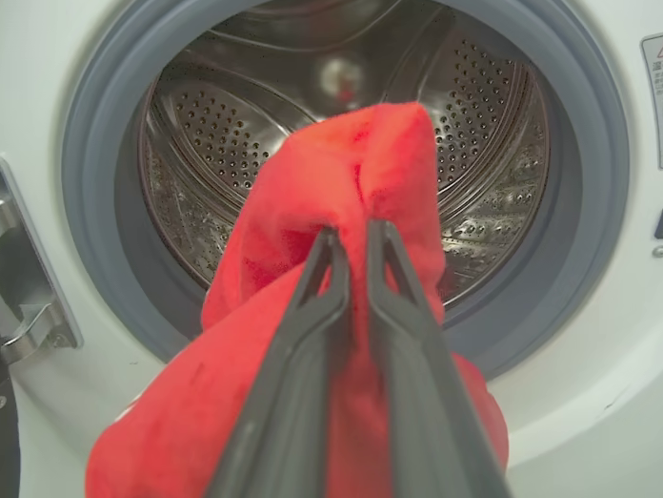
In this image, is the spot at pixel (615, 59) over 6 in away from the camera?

yes

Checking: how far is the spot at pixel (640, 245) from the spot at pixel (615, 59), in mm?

131 mm

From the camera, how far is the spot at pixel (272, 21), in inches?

22.2 in

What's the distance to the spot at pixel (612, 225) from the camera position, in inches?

11.2 in

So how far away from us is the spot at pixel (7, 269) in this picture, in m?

0.308 m

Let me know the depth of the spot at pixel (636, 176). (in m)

0.269 m

